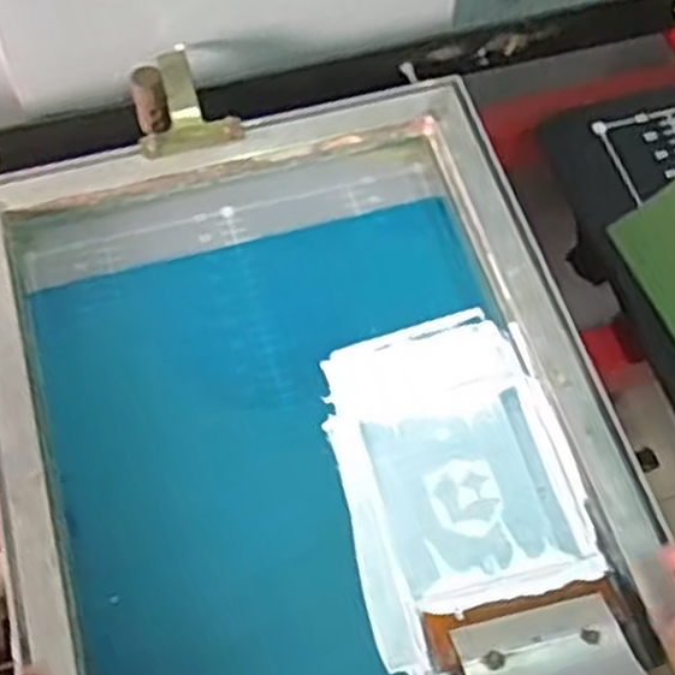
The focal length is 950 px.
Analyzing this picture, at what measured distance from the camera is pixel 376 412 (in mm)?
685

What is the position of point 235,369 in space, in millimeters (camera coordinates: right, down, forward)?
(-77, 24, 709)

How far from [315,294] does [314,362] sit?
0.059m

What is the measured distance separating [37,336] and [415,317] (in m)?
0.286

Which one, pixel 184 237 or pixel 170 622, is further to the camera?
pixel 184 237

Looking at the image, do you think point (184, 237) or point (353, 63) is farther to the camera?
point (353, 63)

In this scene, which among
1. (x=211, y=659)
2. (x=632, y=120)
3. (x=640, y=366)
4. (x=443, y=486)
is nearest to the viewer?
(x=211, y=659)

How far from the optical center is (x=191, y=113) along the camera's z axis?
0.789m

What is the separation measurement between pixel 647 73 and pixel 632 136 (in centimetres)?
25.1

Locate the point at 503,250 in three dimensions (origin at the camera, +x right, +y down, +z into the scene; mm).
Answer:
(125, -65, 734)

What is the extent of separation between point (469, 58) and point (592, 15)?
11.5 centimetres

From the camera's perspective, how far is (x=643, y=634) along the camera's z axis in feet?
1.967

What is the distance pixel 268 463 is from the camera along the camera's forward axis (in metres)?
0.674

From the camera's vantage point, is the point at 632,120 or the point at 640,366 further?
the point at 632,120

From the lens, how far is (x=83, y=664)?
576 mm

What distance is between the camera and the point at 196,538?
64.3 cm

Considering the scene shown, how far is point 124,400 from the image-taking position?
0.691 m

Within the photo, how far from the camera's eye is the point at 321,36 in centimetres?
84.8

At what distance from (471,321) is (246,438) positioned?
19.2 cm

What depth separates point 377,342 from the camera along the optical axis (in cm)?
71.6

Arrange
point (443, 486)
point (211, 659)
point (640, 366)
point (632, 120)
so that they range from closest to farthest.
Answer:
point (211, 659), point (443, 486), point (640, 366), point (632, 120)

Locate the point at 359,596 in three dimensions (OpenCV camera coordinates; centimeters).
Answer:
(1.4, 17.1, 62.3)

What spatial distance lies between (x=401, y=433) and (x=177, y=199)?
0.902 feet
